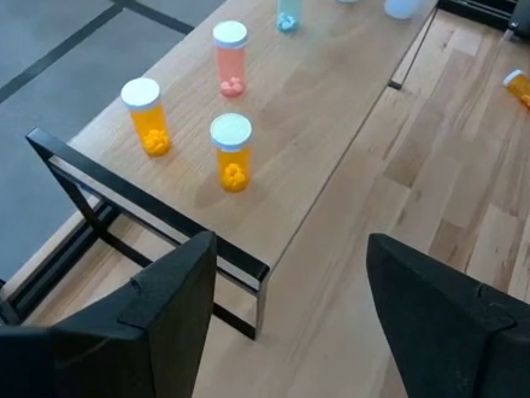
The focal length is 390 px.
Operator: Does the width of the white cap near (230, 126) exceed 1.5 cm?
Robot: yep
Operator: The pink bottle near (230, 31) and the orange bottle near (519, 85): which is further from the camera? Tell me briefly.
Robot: Probably the orange bottle.
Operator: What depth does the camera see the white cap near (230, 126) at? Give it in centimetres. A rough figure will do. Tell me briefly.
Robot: Looks like 25 cm.
